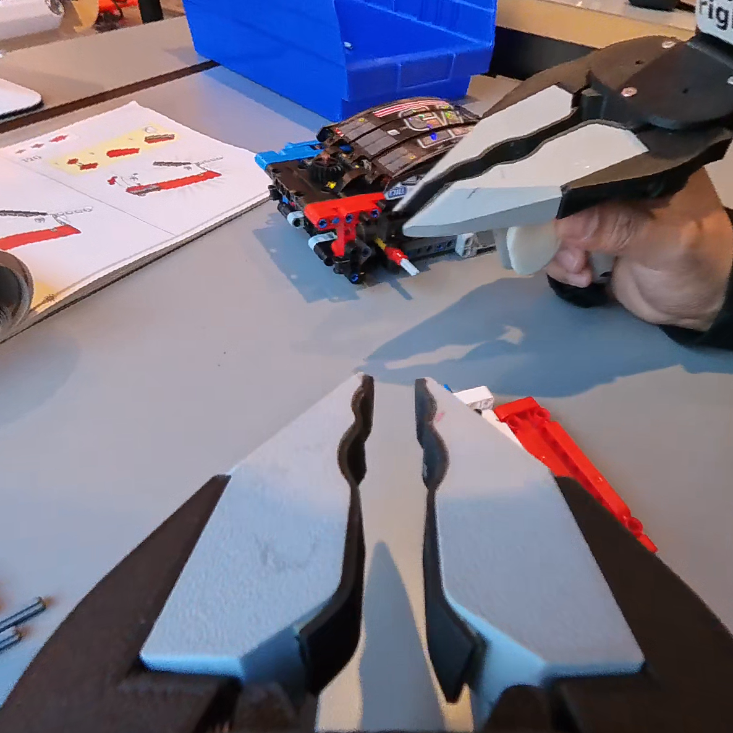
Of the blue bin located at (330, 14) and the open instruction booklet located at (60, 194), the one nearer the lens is the open instruction booklet.
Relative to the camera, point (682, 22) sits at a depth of 570 millimetres.
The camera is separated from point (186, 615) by 67 millimetres.
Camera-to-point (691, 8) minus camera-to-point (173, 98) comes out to 91 millimetres.
